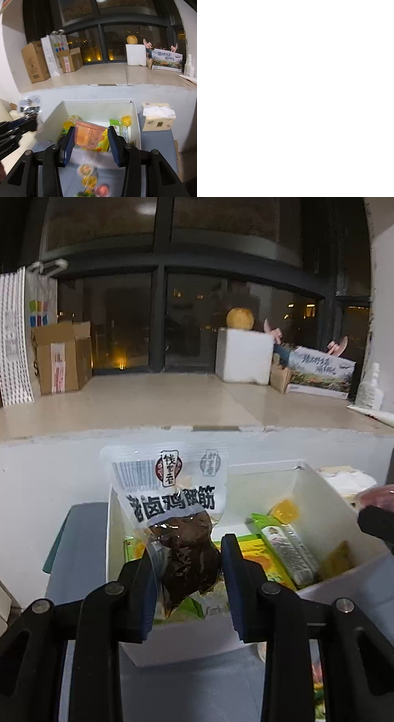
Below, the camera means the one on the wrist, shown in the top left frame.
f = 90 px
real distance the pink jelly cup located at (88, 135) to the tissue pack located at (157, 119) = 0.285 metres
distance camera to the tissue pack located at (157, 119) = 0.273 metres
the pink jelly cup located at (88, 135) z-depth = 0.094 metres
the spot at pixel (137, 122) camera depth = 0.217 metres
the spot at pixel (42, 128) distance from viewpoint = 0.247 metres
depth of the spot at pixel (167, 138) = 0.262 metres
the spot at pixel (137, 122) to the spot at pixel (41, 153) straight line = 0.218 metres
